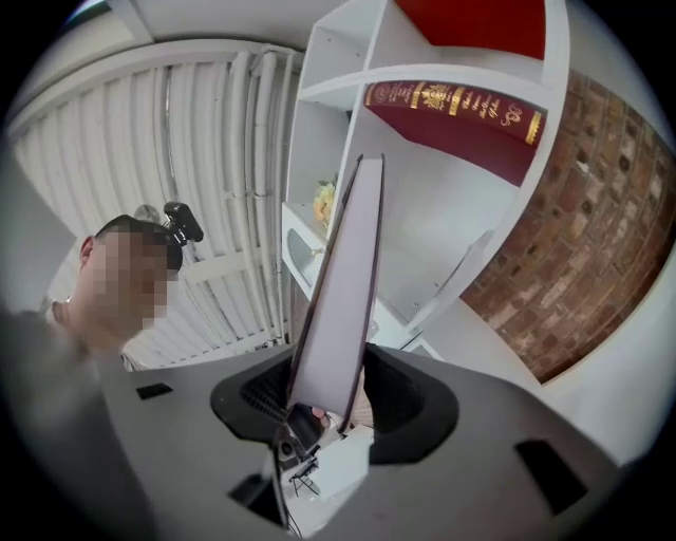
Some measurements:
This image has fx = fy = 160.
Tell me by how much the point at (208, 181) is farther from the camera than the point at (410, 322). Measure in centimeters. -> 76.1
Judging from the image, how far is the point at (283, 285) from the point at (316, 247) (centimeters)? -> 154.8
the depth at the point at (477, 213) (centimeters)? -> 31.5
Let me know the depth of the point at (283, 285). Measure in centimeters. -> 187.8
